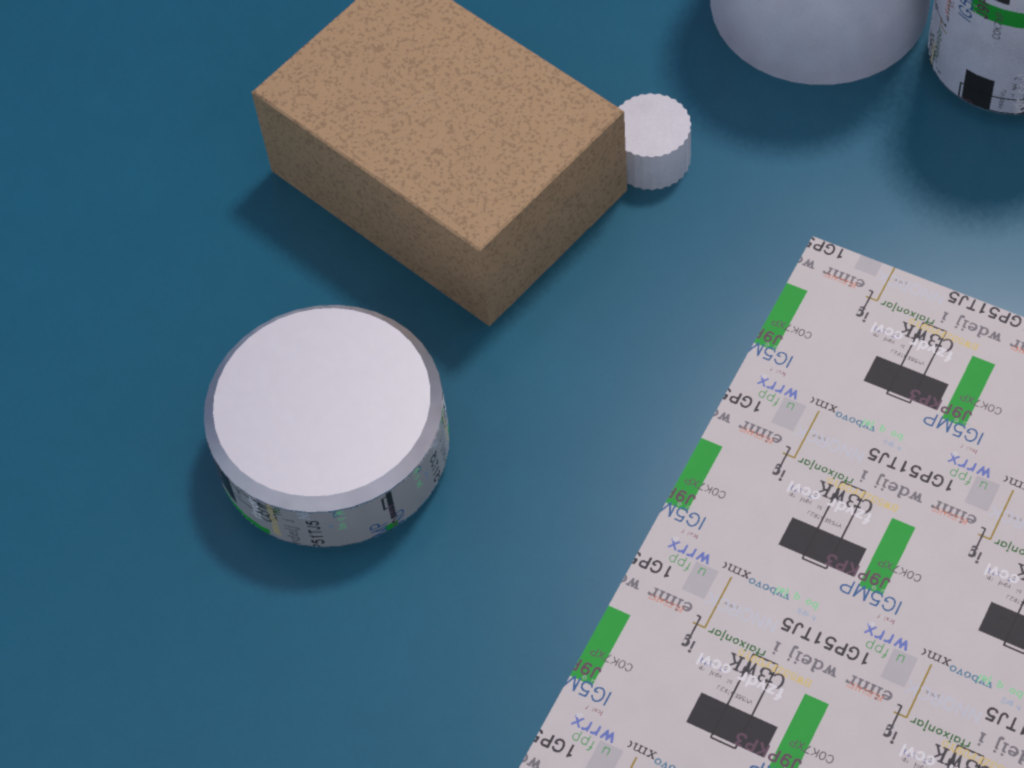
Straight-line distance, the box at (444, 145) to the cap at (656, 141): 86 millimetres.
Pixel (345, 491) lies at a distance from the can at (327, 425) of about 27 millimetres.
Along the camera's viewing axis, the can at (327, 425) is 792 millimetres out.
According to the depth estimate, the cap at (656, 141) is 864 millimetres from the camera.
